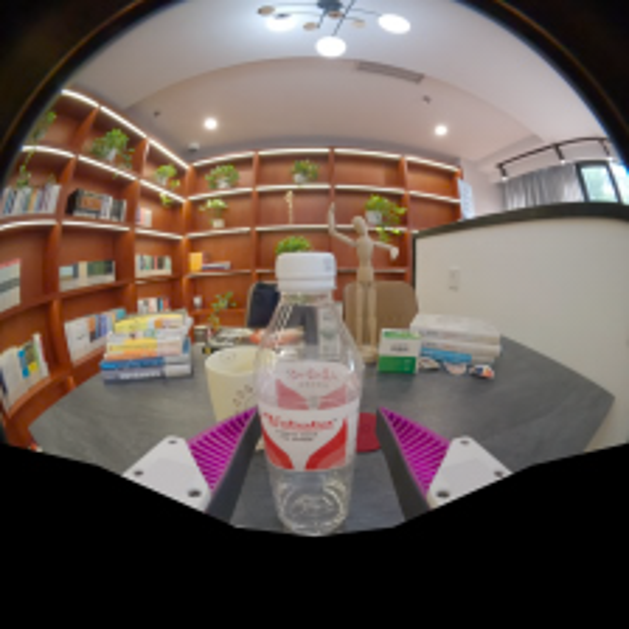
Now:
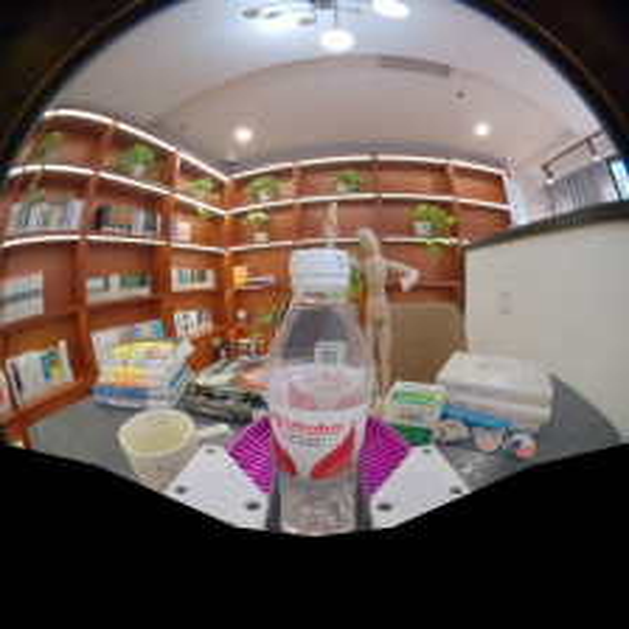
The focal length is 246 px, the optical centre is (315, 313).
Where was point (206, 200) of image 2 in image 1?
[168, 187]
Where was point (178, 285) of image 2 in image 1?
[140, 271]
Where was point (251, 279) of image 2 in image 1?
[207, 265]
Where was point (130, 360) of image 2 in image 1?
[139, 332]
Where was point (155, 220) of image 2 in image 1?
[121, 206]
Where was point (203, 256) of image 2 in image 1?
[162, 243]
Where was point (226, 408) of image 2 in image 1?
hidden
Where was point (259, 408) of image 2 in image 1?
hidden
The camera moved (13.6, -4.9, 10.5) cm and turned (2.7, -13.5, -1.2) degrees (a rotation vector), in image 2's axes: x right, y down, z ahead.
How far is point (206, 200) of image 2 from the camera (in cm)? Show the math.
Same point in image 1: (168, 187)
Lens distortion: too large to triangulate
Depth ≈ 201.4 cm
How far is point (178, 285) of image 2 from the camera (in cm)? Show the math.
Same point in image 1: (140, 271)
Lens distortion: too large to triangulate
Depth ≈ 191.2 cm
